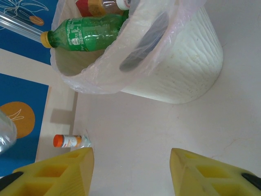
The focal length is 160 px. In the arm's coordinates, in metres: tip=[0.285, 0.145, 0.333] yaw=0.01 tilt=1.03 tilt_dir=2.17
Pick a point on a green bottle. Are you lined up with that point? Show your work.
Green bottle: at (81, 35)
Spot straight below the gripper: (240, 153)
Error right in the image ≈ -0.145 m
Error up in the image ≈ 0.187 m
Image right, in the arm's axes = (cos(yaw), sin(yaw)) = (cos(0.01), sin(0.01)) = (1.000, 0.010)
Image up, in the arm's axes = (-sin(yaw), cos(yaw)) = (-0.010, 1.000)
Move = error right × image right + error up × image up = -0.145 × (1.000, 0.010) + 0.187 × (-0.010, 1.000) = (-0.147, 0.186) m
Target = tip + move = (0.285, 0.145) + (-0.147, 0.186) = (0.138, 0.331) m
Distance to move = √((-0.147)² + 0.186²) = 0.237 m
Lined up (within 0.02 m)? 0.237 ≥ 0.02, so no
